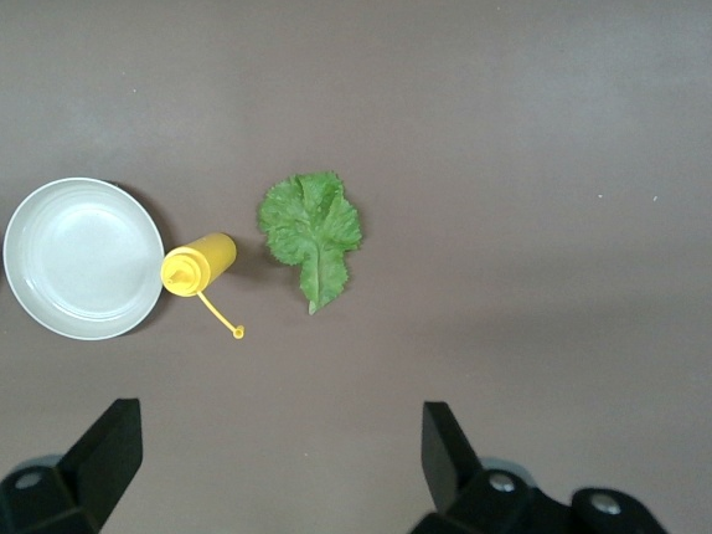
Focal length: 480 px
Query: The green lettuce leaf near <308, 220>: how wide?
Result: That'd be about 10.6 cm.
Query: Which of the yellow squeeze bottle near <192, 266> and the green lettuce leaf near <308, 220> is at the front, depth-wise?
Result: Going with the yellow squeeze bottle.
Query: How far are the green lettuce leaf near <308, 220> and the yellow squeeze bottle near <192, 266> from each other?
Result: Close to 16.8 cm.
